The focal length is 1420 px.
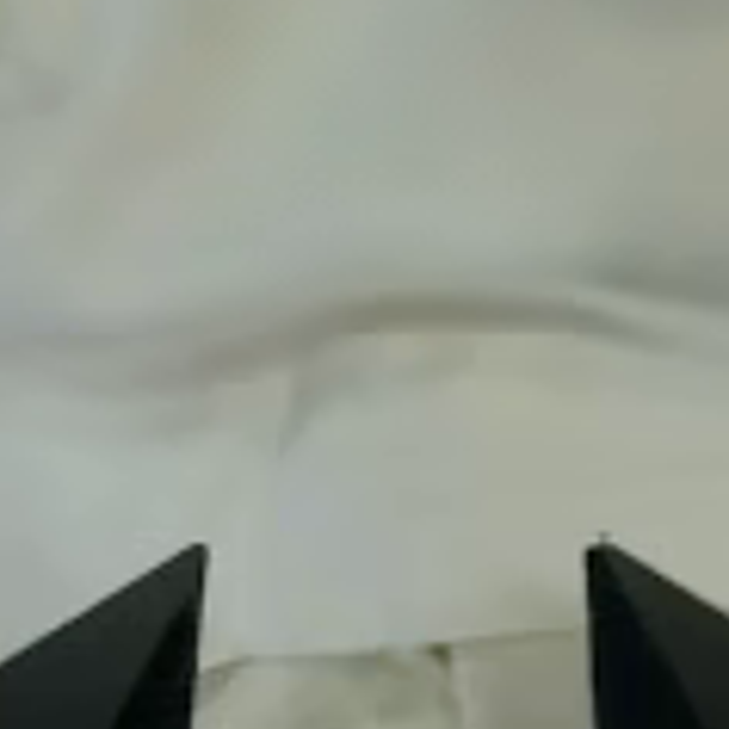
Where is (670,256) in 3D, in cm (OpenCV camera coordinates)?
(4.4, -1.6, 20.3)

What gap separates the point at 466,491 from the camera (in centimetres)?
23.9

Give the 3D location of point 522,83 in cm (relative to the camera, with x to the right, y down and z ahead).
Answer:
(2.3, -4.1, 20.7)

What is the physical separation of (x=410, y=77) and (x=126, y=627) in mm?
98

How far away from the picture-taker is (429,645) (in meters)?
0.26

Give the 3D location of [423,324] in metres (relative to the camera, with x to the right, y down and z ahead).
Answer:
(0.010, -0.007, 0.234)

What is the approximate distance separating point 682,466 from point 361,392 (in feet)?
0.20

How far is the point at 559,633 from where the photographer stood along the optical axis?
0.775 ft

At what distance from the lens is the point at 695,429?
8.28 inches

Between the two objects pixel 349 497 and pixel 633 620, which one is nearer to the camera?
pixel 633 620

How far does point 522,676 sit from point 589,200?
3.39 inches

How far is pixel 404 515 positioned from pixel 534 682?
0.117 ft

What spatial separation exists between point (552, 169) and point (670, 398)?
38 millimetres

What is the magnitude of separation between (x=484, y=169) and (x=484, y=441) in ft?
0.15

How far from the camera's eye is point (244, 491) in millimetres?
273

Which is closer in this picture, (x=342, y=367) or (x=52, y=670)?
(x=52, y=670)

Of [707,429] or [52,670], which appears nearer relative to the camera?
[52,670]

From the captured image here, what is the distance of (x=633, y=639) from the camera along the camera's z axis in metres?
0.17

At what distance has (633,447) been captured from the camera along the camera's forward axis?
8.55 inches

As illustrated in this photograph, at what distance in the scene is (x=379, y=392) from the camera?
0.24m

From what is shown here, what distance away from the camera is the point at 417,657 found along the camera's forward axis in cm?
25.8
